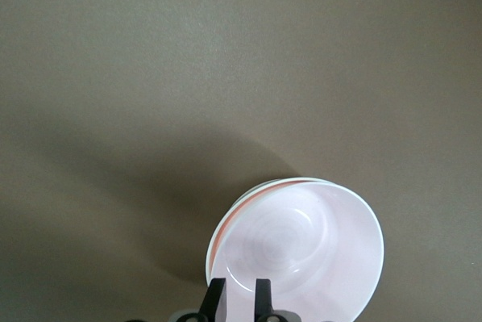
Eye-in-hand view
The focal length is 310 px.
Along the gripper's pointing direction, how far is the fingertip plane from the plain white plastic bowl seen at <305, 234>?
Around 7.4 cm.

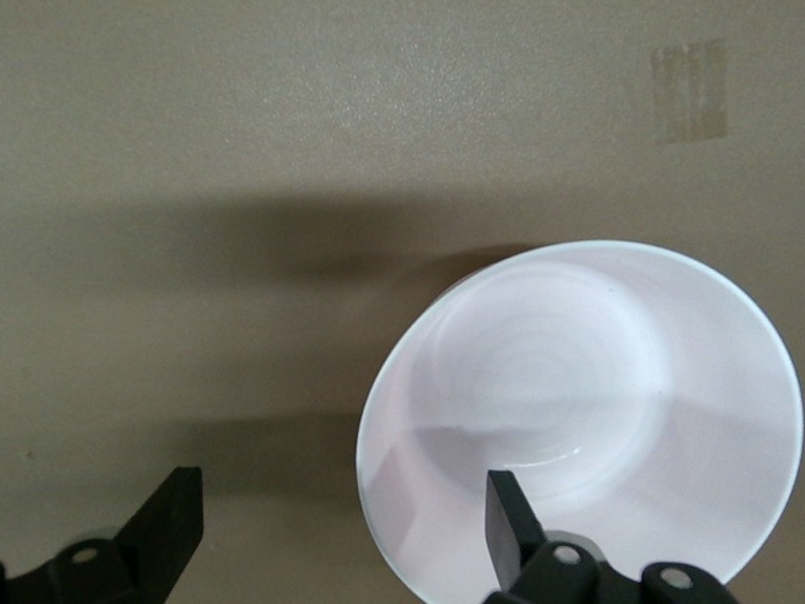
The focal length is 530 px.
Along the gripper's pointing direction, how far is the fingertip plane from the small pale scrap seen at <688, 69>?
Around 0.7 cm.

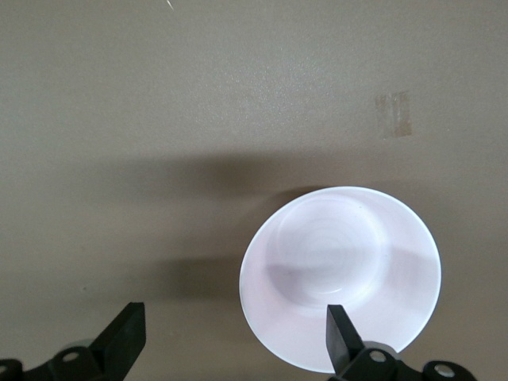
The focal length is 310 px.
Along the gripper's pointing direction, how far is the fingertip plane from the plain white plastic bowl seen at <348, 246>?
Around 5.7 cm.

